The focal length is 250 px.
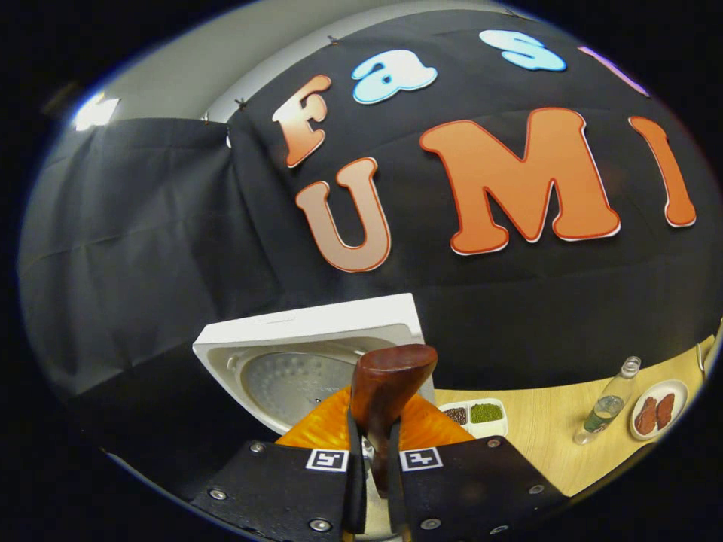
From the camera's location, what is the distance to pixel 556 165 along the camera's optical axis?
291 mm

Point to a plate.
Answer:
[655, 410]

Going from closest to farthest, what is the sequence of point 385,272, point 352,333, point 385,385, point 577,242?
point 385,385
point 352,333
point 577,242
point 385,272

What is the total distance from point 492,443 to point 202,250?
828mm

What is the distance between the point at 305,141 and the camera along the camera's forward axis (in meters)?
0.568

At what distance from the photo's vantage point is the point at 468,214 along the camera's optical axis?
16.74 inches

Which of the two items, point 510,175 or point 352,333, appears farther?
point 510,175

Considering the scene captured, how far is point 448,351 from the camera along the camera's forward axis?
0.543 metres

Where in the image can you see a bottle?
(604,410)

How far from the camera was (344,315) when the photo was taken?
0.533 ft

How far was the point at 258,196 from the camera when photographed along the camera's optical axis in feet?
2.481

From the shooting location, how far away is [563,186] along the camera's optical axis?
0.978 feet

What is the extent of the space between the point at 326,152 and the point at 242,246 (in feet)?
1.411

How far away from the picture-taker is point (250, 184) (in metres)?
0.760

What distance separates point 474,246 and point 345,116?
469 millimetres

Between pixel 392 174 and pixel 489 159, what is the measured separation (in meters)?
0.211

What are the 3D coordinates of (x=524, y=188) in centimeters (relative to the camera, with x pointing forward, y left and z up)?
(34.6, -29.7, 17.5)

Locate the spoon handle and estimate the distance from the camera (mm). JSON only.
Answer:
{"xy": [384, 395], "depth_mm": 81}

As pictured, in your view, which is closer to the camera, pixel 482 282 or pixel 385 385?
pixel 385 385

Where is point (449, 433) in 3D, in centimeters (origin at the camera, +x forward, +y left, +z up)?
(7.7, -3.8, -8.0)
